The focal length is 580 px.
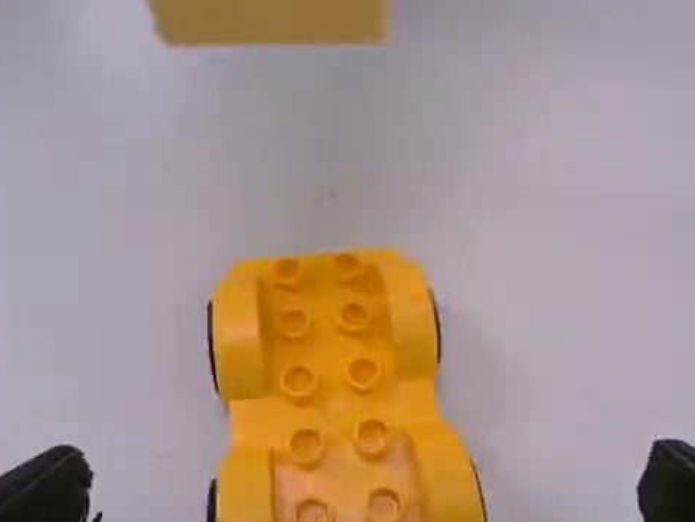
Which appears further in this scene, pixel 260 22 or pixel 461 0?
pixel 461 0

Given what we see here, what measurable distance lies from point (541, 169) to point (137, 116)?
15.7 centimetres

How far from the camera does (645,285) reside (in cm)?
19.0

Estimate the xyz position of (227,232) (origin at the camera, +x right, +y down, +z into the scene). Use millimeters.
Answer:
(-40, -10, 198)

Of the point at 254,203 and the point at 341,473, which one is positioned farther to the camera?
the point at 254,203

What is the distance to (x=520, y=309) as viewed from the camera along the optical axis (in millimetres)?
184

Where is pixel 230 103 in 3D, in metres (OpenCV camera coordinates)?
(-0.046, -0.063, 0.233)

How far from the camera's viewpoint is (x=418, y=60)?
0.25m

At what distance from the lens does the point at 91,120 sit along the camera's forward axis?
8.87 inches

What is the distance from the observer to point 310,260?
164mm

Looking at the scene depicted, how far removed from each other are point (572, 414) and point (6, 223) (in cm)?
19.1

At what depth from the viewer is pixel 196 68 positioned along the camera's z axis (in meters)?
0.24

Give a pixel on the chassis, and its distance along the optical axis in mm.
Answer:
(334, 420), 141 mm

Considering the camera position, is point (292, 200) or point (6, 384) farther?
point (292, 200)

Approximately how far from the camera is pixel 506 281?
19.0 centimetres

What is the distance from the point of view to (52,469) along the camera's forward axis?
0.283 ft

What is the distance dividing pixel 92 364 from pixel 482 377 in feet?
0.37

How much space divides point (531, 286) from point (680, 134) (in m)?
0.11
